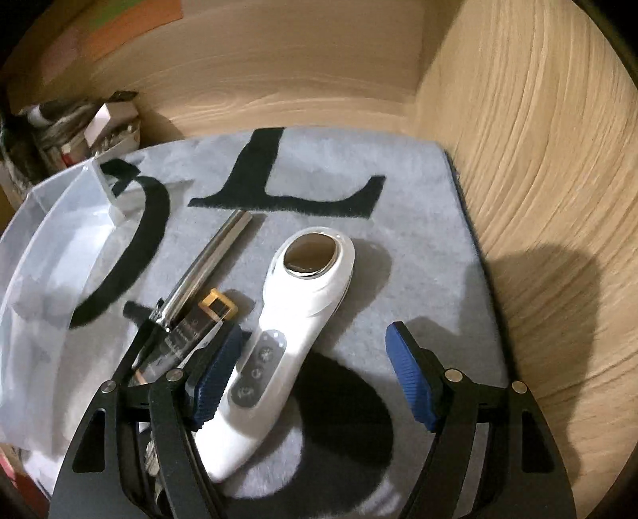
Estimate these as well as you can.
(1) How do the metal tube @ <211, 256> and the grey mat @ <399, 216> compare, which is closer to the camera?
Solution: metal tube
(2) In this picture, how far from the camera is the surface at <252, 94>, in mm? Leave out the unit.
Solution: 283
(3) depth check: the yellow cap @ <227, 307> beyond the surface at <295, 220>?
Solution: No
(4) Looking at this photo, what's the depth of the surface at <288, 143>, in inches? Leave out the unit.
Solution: 10
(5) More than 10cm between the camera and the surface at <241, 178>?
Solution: Yes
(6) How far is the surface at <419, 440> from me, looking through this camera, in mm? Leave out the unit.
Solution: 95
